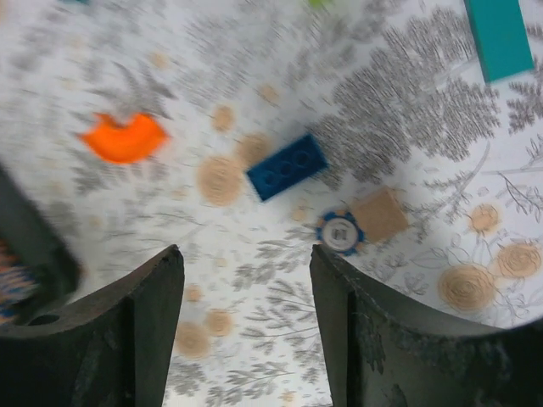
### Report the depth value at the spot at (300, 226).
Around 0.320 meters.

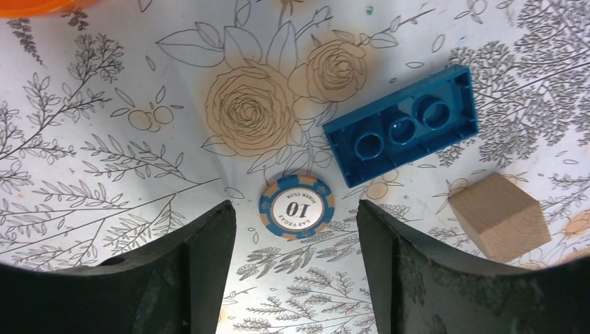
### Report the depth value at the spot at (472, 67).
Around 0.134 meters.

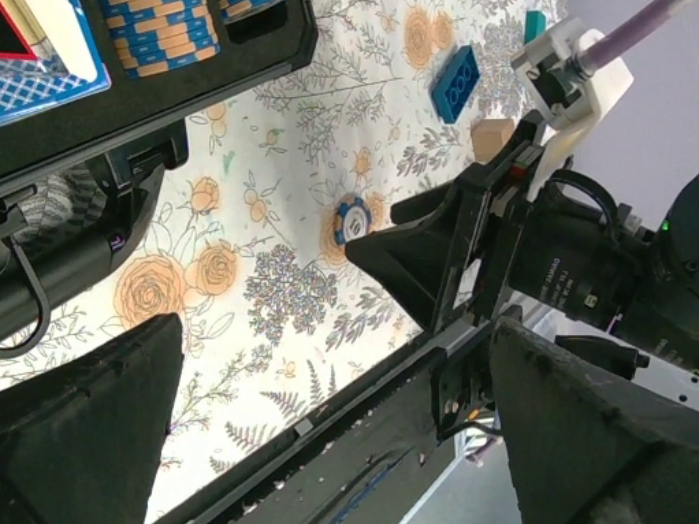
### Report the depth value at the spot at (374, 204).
Around 0.422 meters.

